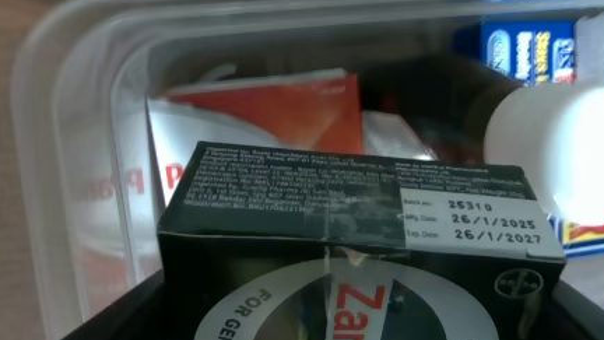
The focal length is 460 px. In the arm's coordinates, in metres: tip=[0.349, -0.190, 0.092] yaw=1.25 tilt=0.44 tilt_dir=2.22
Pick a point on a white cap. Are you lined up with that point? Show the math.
White cap: at (568, 128)
Spot straight below the gripper: (332, 281)
Error right in the image ≈ 0.041 m
Error up in the image ≈ 0.034 m
Image right, in the arm's axes = (cos(yaw), sin(yaw)) = (cos(1.25), sin(1.25)) = (0.315, 0.949)
Image up, in the arm's axes = (-sin(yaw), cos(yaw)) = (-0.949, 0.315)
Move = error right · image right + error up · image up = 0.041 · (0.315, 0.949) + 0.034 · (-0.949, 0.315) = (-0.019, 0.050) m
Goal = tip + move = (0.349, -0.190) + (-0.019, 0.050) = (0.330, -0.140) m
Distance to move = √((-0.019)² + 0.050²) = 0.053 m
Lined up (within 0.02 m)? 0.053 ≥ 0.02, so no
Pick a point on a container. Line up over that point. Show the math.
Container: at (127, 42)
Spot straight below the gripper: (332, 281)
Error right in the image ≈ -0.054 m
Error up in the image ≈ 0.055 m
Image right, in the arm's axes = (cos(yaw), sin(yaw)) = (cos(1.25), sin(1.25)) = (0.315, 0.949)
Image up, in the arm's axes = (-sin(yaw), cos(yaw)) = (-0.949, 0.315)
Move = error right · image right + error up · image up = -0.054 · (0.315, 0.949) + 0.055 · (-0.949, 0.315) = (-0.069, -0.034) m
Goal = tip + move = (0.349, -0.190) + (-0.069, -0.034) = (0.280, -0.224) m
Distance to move = √((-0.069)² + (-0.034)²) = 0.077 m
Lined up to begin with (within 0.02 m)? 0.077 ≥ 0.02, so no
